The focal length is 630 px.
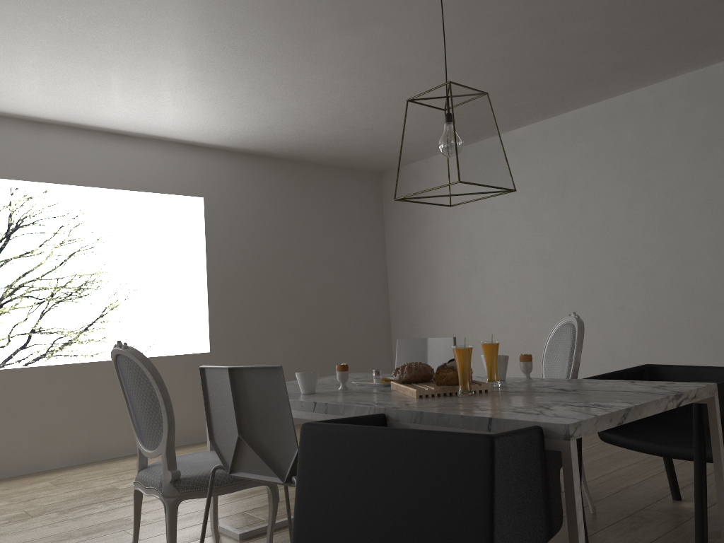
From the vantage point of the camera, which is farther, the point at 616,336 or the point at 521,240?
the point at 521,240

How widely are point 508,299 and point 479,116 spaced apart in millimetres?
3304

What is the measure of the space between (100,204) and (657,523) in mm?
4385

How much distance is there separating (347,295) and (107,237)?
2204mm

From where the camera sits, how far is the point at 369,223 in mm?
6301

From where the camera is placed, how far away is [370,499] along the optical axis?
145cm

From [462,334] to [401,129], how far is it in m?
1.91

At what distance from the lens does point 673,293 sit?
4252 millimetres

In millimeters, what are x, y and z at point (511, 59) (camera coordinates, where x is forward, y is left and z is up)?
(3797, -906, 1282)

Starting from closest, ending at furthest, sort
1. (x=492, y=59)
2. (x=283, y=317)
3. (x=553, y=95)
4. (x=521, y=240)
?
(x=492, y=59) < (x=553, y=95) < (x=521, y=240) < (x=283, y=317)

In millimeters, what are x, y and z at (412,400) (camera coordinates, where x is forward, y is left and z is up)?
(2019, -163, -416)

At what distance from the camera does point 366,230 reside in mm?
6268

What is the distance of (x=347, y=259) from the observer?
6.07m

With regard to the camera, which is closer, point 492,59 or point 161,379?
point 161,379

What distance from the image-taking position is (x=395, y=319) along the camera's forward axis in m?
6.30

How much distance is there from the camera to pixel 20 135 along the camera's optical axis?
4281mm

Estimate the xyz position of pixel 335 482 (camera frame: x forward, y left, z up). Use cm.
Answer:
(153, 6, -51)

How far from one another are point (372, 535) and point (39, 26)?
2897 mm

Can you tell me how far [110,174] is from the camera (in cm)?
465

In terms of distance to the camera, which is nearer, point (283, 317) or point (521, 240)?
point (521, 240)

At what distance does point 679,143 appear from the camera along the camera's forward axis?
4.23 m

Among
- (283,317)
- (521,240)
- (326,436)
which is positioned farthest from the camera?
(283,317)

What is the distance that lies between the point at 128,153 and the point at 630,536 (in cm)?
414
